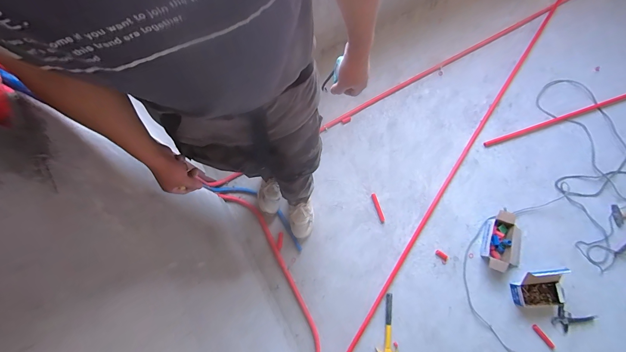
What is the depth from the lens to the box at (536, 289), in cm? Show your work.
Edge pixels: (514, 303), (570, 270)
True size across the view ≈ 29.4 cm
Size in pixels = √((570 - 514)² + (303 - 270)²) = 65 px
Focal length ≈ 290 px
Distance from the camera = focal length × true size / size in pixels = 290 × 29.4 / 65 = 131.2 cm
